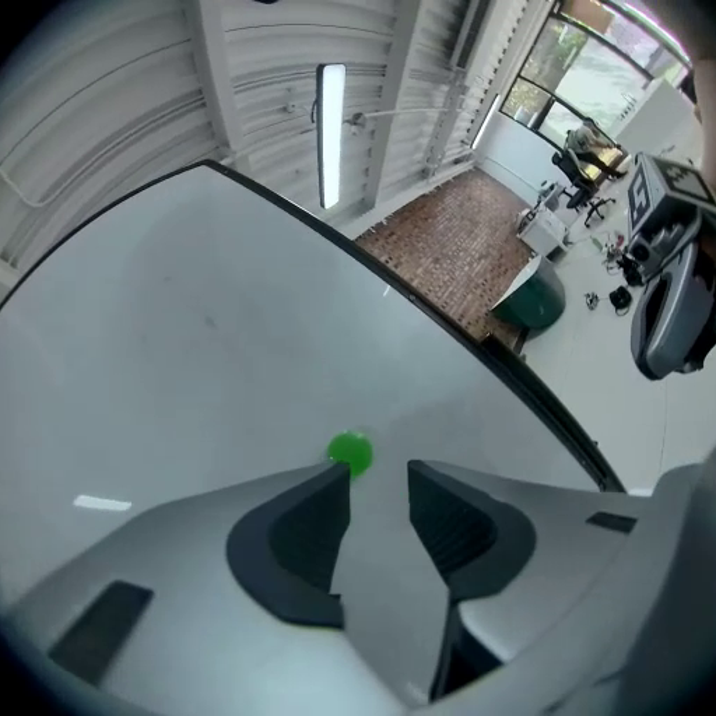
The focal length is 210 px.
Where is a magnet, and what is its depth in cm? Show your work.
Pixel: (348, 452)
Opposite edges: (335, 436), (369, 466)
Size in the image = √((369 - 335)² + (466 - 436)²) = 45 px
Physical size ≈ 3.6 cm
Depth = focal length · physical size / size in the image = 210 · 3.6 / 45 = 16.8 cm
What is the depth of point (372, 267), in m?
0.246
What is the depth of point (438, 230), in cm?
274.1
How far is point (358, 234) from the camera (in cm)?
254.4
